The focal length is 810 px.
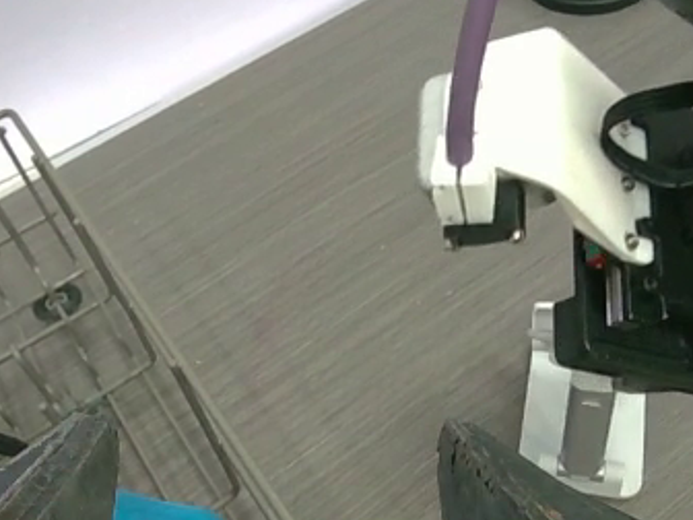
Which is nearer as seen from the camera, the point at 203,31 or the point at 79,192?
the point at 79,192

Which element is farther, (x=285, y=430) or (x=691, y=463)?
(x=285, y=430)

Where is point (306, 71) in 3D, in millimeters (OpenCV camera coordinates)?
(-37, -165, 734)

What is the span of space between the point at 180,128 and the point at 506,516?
2.090 ft

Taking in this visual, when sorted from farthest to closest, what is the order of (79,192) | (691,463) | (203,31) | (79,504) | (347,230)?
(203,31)
(79,192)
(347,230)
(691,463)
(79,504)

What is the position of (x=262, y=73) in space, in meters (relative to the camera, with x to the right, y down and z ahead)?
(-0.076, -0.166, 0.742)

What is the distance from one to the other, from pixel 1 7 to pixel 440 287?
1.344 feet

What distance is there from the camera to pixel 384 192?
0.619 meters

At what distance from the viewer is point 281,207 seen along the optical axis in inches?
24.51

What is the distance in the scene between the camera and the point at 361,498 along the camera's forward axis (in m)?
0.454

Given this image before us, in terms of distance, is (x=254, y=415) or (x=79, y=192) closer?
(x=254, y=415)

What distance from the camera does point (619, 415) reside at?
1.506 ft

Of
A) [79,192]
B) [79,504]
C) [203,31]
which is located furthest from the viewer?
[203,31]

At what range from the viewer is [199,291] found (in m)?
0.575

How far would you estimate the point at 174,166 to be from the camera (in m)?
0.672

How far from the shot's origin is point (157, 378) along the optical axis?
529 mm

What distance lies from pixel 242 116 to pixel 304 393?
11.42 inches

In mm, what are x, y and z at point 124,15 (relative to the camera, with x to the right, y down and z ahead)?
(-192, -210, 709)

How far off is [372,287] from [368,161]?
128 millimetres

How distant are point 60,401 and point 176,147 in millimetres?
252

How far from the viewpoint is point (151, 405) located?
513mm

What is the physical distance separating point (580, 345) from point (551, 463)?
0.214 meters

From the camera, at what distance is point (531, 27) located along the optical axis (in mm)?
737
